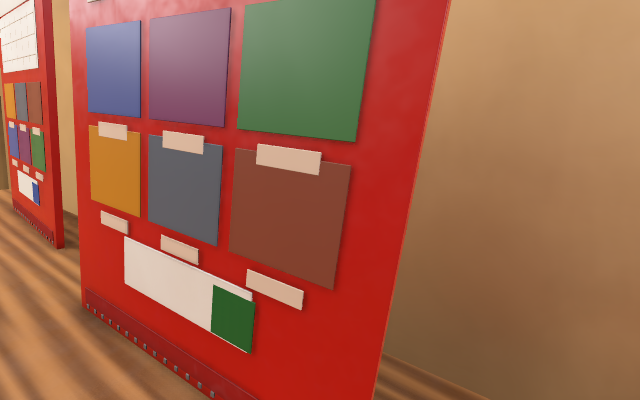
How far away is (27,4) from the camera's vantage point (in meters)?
0.71

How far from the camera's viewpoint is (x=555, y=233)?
55.8 centimetres

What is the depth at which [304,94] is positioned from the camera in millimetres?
271

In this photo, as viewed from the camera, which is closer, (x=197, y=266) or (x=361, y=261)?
(x=361, y=261)

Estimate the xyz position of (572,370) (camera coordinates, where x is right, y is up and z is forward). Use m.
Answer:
(0.533, -0.360, 0.571)

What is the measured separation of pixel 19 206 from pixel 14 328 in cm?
75.5

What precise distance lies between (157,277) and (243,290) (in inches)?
6.96

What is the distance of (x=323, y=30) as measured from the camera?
25.5cm

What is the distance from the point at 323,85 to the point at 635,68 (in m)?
0.61

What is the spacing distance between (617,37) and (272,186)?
26.65 inches

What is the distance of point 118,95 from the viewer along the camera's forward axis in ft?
1.36

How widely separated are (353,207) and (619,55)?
61.7 centimetres

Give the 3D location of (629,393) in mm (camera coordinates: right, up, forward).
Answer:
(611, -382, 534)

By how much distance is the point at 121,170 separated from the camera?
434 mm

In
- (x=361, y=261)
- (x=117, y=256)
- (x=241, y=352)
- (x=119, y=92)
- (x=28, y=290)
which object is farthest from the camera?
(x=28, y=290)

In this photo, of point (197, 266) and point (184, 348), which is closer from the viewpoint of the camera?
point (197, 266)

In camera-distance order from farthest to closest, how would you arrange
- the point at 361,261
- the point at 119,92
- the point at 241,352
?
the point at 119,92
the point at 241,352
the point at 361,261

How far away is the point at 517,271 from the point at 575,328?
149 millimetres

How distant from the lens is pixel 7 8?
82.3 cm

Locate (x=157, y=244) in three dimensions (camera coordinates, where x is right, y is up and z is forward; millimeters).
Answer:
(-250, -68, 416)

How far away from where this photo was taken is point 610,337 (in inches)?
21.15

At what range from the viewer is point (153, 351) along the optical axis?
17.79 inches

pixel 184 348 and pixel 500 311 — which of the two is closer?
pixel 184 348
